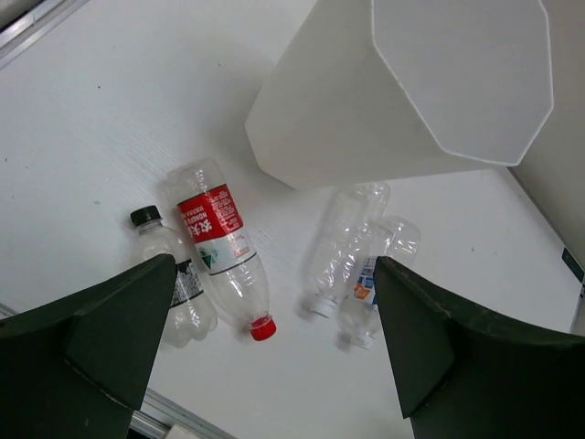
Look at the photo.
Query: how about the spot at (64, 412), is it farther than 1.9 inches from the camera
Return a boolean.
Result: True
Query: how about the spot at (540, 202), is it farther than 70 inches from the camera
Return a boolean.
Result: False
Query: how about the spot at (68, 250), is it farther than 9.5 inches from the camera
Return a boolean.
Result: True
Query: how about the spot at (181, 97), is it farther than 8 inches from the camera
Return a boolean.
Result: True
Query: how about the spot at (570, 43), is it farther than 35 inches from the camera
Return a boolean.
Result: False
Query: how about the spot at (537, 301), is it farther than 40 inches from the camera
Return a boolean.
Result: False
